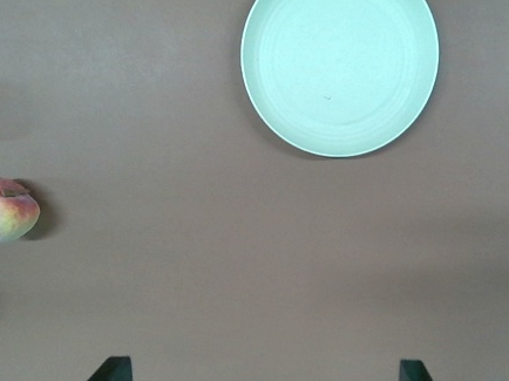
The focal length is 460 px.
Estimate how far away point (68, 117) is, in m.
0.555
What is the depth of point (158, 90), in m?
0.548
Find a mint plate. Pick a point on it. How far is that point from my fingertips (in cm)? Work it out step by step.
Where the fingertips would meet: at (269, 369), depth: about 16.4 cm
Mint plate: at (340, 53), depth: about 53.6 cm
Forward = object depth - fingertip depth = 53.6 - 16.4 = 37.2 cm
Right of the fingertips: about 5.9 cm
Down from the fingertips: about -23.9 cm
Distance = sqrt(forward^2 + right^2 + down^2) = sqrt(37.2^2 + 5.9^2 + (-23.9)^2) = 44.6 cm
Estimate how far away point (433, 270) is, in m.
0.586
